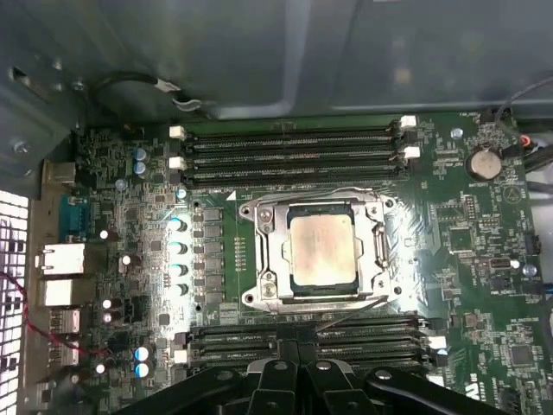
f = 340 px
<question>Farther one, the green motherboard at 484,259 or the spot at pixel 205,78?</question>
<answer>The green motherboard at 484,259, by depth.</answer>
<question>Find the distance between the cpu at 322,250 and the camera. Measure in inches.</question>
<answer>It's 8.5 inches away.</answer>
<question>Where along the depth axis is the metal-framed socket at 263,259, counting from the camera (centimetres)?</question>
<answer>Maybe 22.0 centimetres.</answer>
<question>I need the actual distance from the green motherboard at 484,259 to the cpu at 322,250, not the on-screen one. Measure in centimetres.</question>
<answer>Roughly 10.9 centimetres.</answer>
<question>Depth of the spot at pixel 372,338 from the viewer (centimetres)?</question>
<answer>About 21.3 centimetres.</answer>
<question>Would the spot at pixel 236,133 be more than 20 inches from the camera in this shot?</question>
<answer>nope</answer>
